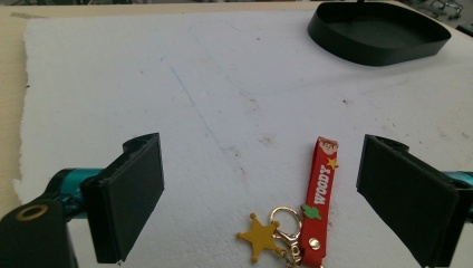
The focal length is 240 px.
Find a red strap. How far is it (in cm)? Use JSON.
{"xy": [312, 238], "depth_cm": 15.8}
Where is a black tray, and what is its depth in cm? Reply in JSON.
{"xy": [376, 34], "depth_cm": 45.8}
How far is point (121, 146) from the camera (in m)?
0.188
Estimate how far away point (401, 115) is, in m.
0.284
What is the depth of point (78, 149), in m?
0.179
